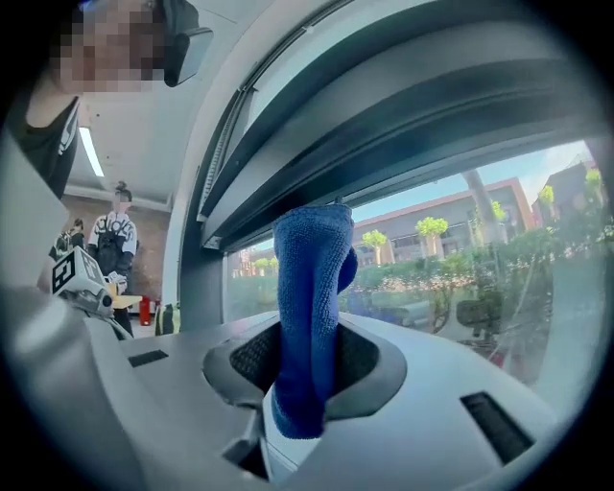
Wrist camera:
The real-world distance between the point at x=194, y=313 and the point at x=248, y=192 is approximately 36.2 cm.
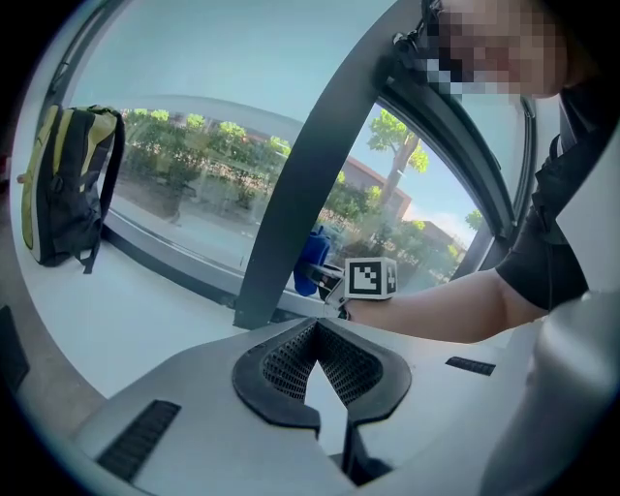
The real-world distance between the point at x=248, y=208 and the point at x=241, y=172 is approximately 8.7 cm.
